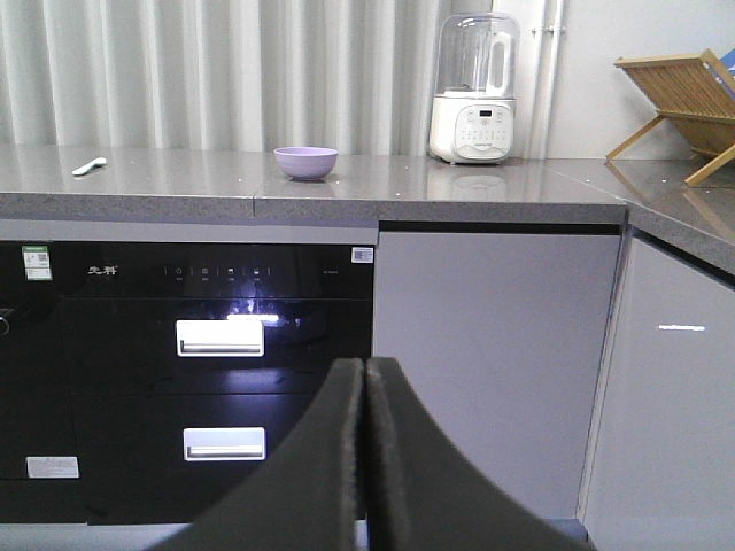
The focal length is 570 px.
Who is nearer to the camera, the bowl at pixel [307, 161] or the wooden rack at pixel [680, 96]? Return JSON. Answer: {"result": "bowl"}
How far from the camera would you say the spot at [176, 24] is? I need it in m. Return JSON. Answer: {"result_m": 1.57}
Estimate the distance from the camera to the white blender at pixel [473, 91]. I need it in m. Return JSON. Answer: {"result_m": 1.44}
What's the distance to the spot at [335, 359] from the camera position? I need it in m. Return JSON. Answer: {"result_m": 1.13}
